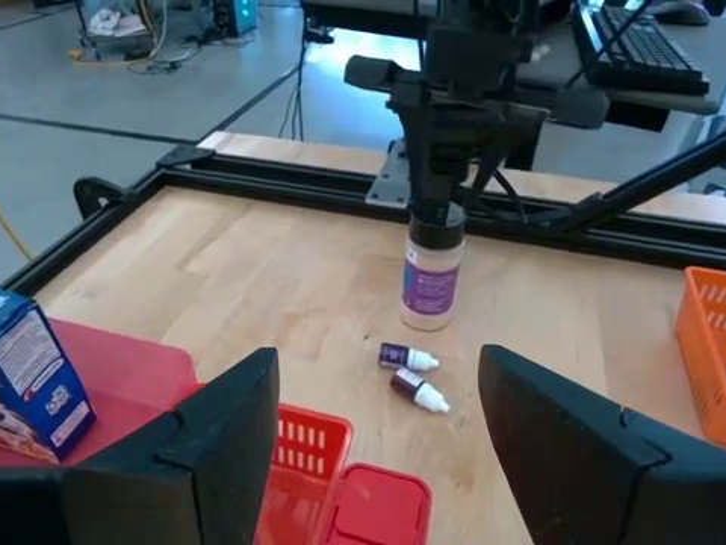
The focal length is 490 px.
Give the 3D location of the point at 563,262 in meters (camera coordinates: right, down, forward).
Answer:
(0.212, -0.010, 0.535)

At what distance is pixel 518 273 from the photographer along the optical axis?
51.9cm

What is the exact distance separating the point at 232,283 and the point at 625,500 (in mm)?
462

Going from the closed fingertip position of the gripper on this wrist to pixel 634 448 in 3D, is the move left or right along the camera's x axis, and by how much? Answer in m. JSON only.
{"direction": "right", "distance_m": 0.032}

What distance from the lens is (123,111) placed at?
3.029 m

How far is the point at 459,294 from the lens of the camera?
491mm

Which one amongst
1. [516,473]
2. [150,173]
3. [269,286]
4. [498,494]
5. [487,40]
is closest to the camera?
[516,473]

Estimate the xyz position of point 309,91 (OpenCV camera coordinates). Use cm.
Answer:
(-36.0, -119.4, 322.4)

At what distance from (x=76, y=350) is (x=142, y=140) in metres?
2.696

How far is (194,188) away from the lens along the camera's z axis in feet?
2.077

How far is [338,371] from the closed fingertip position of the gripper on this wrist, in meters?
0.308

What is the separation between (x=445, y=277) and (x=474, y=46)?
184mm

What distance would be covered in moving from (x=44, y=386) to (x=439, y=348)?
303mm

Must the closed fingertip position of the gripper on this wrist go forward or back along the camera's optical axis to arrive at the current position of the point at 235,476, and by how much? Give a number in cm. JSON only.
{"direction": "back", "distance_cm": 3.7}

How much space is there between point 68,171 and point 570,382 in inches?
111.34

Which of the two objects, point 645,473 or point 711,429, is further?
point 711,429

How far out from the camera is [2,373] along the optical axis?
0.271 meters

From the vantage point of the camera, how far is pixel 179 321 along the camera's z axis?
0.448 metres

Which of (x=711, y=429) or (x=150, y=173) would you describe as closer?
(x=711, y=429)

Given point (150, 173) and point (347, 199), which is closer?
point (347, 199)

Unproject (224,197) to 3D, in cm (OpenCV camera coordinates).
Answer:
(-18.0, -9.7, 62.4)

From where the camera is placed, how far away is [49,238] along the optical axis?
1.942 m

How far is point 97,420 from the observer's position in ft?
1.175

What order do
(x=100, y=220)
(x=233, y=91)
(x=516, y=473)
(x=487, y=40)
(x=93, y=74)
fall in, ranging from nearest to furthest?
(x=516, y=473), (x=487, y=40), (x=100, y=220), (x=233, y=91), (x=93, y=74)

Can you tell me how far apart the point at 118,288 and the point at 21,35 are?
17.916 feet

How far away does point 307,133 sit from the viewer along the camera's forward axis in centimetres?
271.4

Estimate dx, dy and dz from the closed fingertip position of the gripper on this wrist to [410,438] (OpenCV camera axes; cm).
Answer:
(3.2, 10.2, 25.4)
